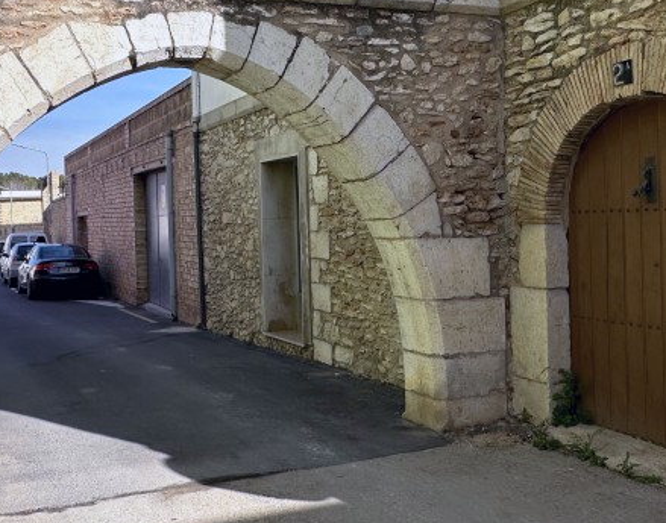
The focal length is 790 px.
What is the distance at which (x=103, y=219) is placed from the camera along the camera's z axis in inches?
678

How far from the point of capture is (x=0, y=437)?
5.60 meters

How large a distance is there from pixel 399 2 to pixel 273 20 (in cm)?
90

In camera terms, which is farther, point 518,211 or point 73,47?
point 518,211

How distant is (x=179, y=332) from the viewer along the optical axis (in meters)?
11.0

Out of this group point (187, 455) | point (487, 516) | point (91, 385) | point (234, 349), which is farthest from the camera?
point (234, 349)

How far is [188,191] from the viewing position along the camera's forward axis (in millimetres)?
11906

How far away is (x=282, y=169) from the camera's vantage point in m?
9.36

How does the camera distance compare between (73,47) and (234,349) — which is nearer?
(73,47)

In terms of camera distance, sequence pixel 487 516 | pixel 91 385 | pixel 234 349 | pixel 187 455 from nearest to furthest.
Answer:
pixel 487 516, pixel 187 455, pixel 91 385, pixel 234 349

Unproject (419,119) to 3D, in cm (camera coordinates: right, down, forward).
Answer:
(59, -98, 539)

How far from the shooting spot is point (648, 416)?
16.2ft

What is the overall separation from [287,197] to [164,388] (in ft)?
10.3

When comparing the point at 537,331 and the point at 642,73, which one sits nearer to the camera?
the point at 642,73

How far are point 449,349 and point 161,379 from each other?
3231 millimetres

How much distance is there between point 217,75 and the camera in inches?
205

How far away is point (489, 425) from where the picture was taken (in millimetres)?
5659

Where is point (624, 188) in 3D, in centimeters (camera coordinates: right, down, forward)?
(180, -46, 496)

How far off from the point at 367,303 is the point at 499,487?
298 cm

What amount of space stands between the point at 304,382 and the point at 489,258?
251 cm

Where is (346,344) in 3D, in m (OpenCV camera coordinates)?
(0.12, 0.81, 7.77)

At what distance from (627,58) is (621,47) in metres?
0.09

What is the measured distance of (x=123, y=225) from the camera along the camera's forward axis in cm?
1533
